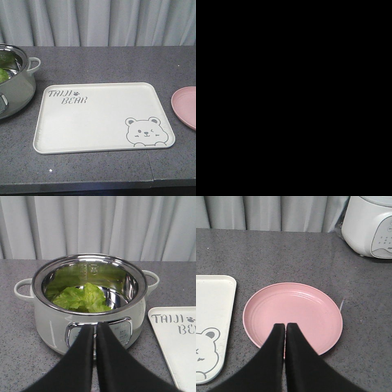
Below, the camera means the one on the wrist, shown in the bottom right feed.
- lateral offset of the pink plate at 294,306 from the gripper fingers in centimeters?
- For the pink plate at 294,306: 2.2 centimeters right.
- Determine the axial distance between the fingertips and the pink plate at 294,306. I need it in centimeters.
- 30.5 centimeters in the pointing direction.
